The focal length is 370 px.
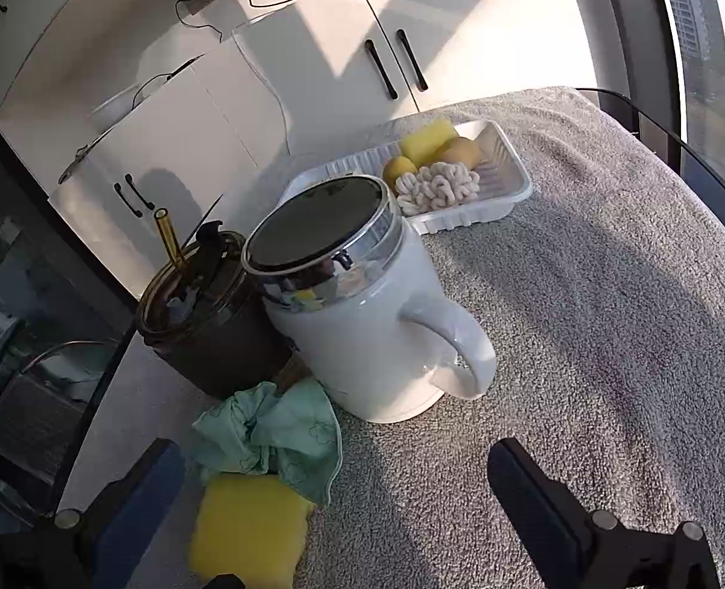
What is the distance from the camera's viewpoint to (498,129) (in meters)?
0.363

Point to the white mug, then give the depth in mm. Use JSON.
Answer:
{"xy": [364, 333], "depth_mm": 158}

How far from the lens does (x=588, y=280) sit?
0.734 ft

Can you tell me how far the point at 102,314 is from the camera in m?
1.134

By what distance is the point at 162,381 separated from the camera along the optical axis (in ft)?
1.091

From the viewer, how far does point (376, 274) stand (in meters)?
0.150

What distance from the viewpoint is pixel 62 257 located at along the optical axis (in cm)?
98.8

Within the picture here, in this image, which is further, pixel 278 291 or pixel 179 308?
pixel 179 308

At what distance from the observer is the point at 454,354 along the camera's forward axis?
199 mm

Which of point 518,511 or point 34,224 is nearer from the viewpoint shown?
point 518,511

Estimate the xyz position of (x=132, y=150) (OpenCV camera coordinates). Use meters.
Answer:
(-0.582, -0.393, 0.771)

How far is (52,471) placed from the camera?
69.4 centimetres

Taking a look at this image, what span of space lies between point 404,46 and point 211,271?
599mm

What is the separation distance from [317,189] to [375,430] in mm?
141

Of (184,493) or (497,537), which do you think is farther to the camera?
(184,493)

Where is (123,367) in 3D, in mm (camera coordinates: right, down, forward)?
(-303, 86, 391)

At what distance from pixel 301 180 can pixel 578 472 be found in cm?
45.0

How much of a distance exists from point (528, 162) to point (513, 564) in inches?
14.36
